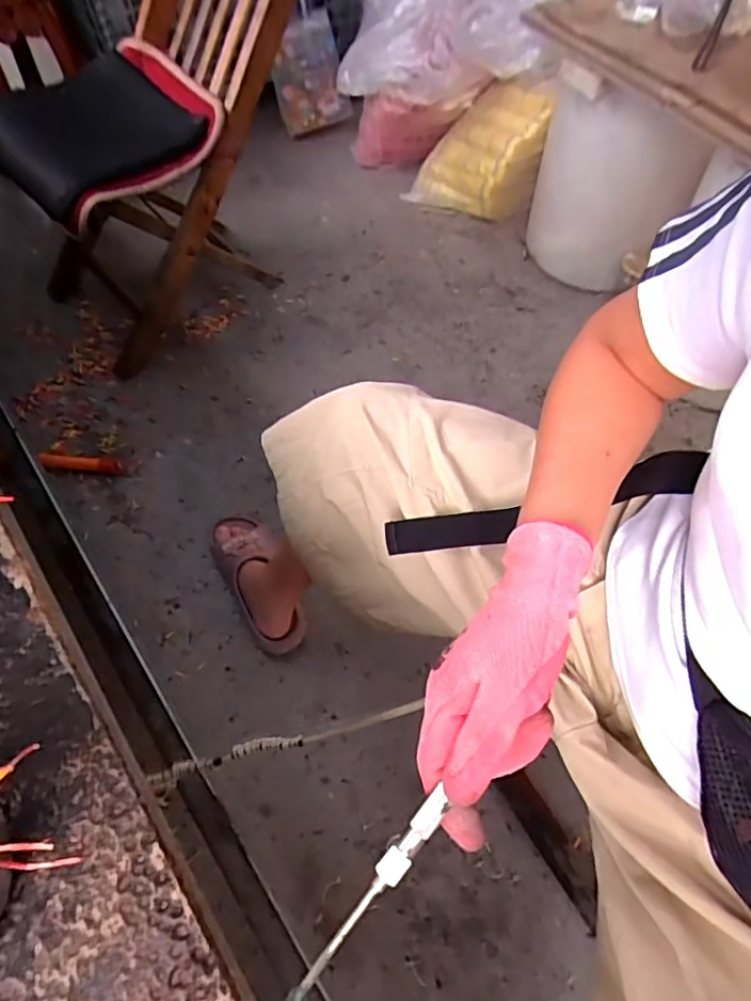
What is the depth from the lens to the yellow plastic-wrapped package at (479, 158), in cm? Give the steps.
Edge pixels: (511, 81), (477, 218)
True size across the line of sight ≈ 32.7 cm
Size in the image = √((511 - 477)² + (218 - 81)²) = 141 px
Focal length ≈ 600 px
Depth = focal length · true size / size in the image = 600 · 32.7 / 141 = 139.1 cm
